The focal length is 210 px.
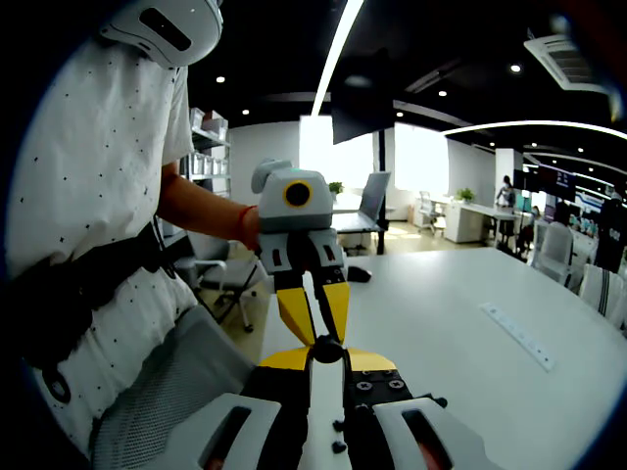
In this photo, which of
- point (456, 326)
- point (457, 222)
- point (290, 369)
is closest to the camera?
point (290, 369)

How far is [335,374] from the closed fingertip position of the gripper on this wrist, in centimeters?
24.6

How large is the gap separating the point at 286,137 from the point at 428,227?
366.4 cm

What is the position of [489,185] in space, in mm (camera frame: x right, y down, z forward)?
(4937, -1930, 4501)

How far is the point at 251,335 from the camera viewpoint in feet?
4.53

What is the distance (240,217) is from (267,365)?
0.26 metres

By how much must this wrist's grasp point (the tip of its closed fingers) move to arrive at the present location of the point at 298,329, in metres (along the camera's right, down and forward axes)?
(-0.023, 0.000, 0.027)

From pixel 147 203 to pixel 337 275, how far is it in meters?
0.22

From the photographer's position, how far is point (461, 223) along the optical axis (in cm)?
325.9

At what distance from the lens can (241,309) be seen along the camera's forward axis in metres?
1.51

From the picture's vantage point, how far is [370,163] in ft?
13.43

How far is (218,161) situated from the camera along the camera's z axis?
2.35m

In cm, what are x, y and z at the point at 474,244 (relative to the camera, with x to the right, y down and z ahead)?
(299.9, -12.0, 333.2)

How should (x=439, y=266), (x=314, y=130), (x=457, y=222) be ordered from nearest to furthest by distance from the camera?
1. (x=439, y=266)
2. (x=457, y=222)
3. (x=314, y=130)

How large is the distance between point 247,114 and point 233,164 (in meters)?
1.17

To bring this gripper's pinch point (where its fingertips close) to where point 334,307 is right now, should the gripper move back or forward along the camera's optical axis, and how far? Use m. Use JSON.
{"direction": "forward", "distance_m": 0.037}

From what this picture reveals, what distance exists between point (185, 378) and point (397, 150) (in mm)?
5094

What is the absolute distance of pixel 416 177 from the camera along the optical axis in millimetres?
4406

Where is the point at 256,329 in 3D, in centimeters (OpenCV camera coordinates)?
(-51.0, 60.3, 144.6)

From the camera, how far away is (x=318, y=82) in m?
2.69

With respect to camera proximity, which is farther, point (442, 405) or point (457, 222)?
point (457, 222)

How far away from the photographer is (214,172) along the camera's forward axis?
225.1 centimetres

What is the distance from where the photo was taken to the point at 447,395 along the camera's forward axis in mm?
238

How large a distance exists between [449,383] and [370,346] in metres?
0.18

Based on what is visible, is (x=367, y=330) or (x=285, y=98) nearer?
(x=367, y=330)

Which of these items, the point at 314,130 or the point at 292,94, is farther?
the point at 314,130

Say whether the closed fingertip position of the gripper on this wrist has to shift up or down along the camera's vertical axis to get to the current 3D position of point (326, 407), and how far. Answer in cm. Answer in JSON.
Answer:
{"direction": "down", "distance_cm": 17.8}
